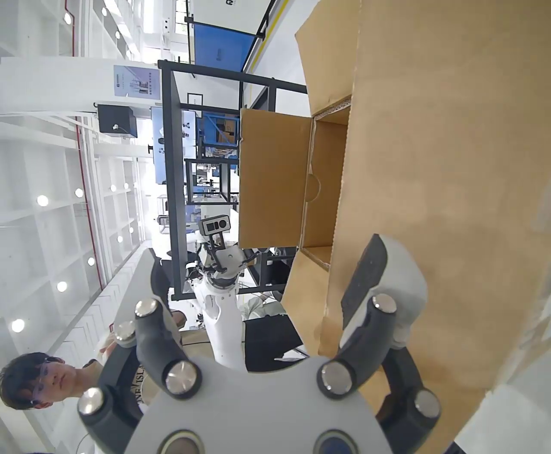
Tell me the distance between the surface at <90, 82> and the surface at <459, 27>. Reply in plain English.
That's roughly 420.4cm.

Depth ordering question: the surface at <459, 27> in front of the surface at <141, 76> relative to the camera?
Yes.

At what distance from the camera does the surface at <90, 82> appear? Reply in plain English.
Estimated at 270.4cm.

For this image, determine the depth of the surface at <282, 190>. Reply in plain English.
Approximately 38.0cm.

